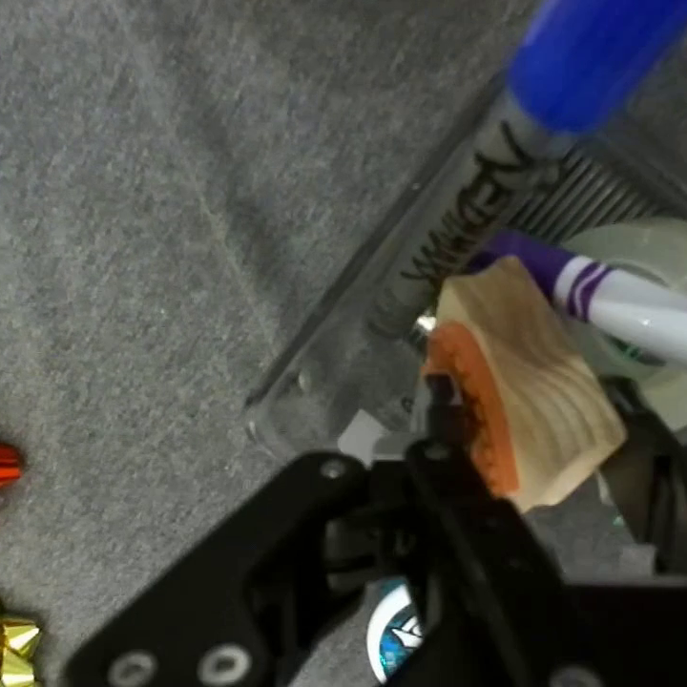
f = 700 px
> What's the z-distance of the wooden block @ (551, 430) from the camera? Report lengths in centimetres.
13.4 cm
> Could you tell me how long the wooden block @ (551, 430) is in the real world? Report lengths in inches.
1.9 in
